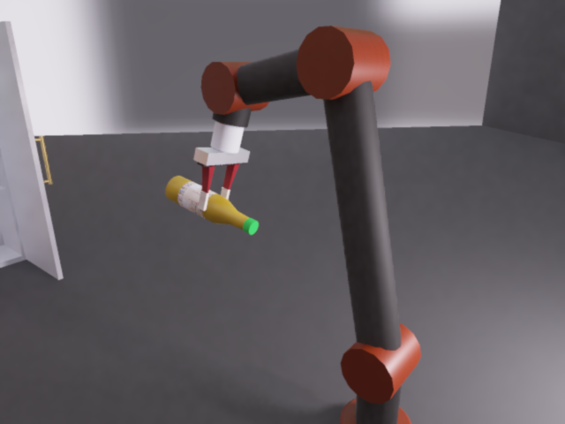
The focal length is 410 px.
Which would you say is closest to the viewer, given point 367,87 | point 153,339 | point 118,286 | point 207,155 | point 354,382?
point 367,87

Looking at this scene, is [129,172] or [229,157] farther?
[129,172]

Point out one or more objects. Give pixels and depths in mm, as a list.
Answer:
- bottle (214, 206): 854 mm

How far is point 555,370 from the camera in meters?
0.91

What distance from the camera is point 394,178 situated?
98.79 inches

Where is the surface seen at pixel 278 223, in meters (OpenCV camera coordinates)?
(-0.017, 0.048, 1.800)

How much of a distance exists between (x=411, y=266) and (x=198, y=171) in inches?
67.73

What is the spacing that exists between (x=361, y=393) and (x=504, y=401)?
0.36 m

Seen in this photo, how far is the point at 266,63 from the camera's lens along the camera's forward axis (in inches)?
27.13

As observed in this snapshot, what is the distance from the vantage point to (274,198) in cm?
214.7

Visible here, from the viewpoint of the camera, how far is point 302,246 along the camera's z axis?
1.56 m

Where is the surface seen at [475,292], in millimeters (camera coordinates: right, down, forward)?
(578, 242, 1228)

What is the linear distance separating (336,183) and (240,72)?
0.937ft

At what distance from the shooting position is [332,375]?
2.951 ft

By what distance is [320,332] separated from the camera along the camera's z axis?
1048 mm

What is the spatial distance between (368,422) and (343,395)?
0.14 meters

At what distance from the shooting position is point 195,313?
1136 mm

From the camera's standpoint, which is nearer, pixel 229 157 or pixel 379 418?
pixel 379 418
